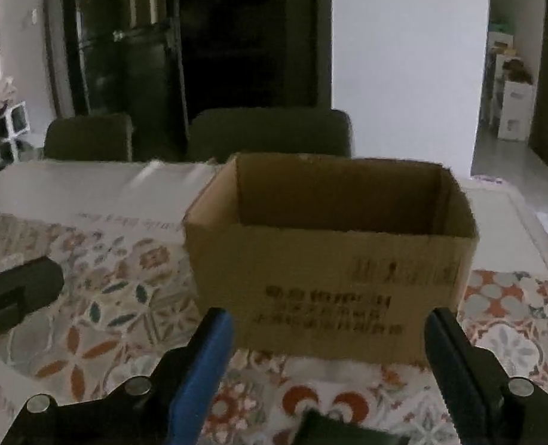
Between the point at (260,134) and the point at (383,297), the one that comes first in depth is the point at (383,297).
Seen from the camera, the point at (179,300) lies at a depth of 434 millimeters.
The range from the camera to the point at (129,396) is 76 millimeters.
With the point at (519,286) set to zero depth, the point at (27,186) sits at 432 millimeters.
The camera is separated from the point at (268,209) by 426 millimeters.
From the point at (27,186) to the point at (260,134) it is 641 millimeters.
